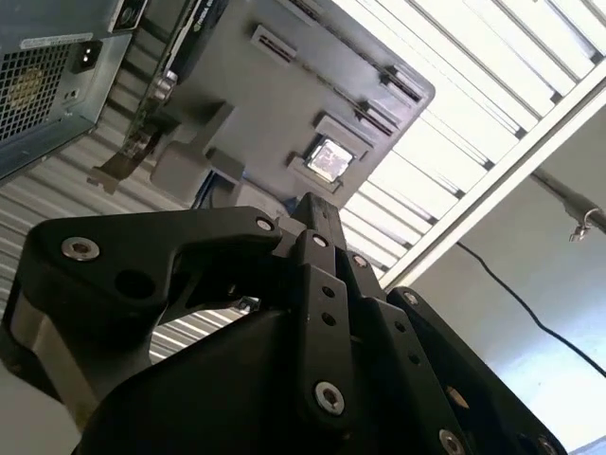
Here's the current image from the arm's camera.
| the surface at (576, 264) distance from lens (millimetres) | 754 |
| the surface at (115, 24) depth (from camera) (millimetres) | 263 |
| camera depth of the surface at (450, 33) (millimetres) | 310 |
| the surface at (21, 215) minus the surface at (558, 106) depth (millimetres) | 69 |
